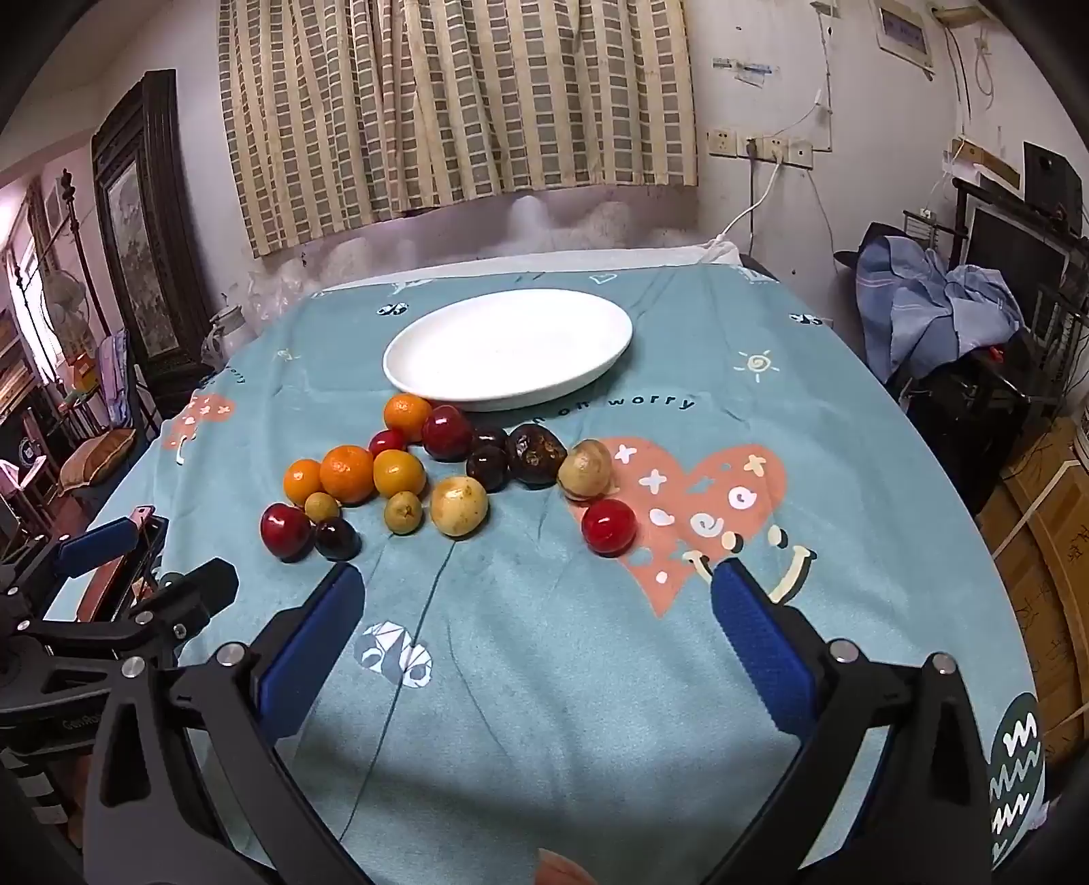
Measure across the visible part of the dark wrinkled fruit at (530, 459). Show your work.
True size ≈ 4.1 cm
Edges: (521, 482), (545, 428)
Size in the image = sqrt((545 - 521)^2 + (482 - 428)^2) = 59 px
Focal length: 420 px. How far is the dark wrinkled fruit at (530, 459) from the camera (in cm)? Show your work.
Distance from the camera = focal length * true size / size in the image = 420 * 4.1 / 59 = 29.2 cm
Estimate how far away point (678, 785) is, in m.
0.128
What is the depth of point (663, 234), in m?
1.094
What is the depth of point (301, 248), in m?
1.197
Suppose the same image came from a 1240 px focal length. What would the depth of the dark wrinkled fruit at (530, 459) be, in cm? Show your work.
Distance from the camera = focal length * true size / size in the image = 1240 * 4.1 / 59 = 86.2 cm
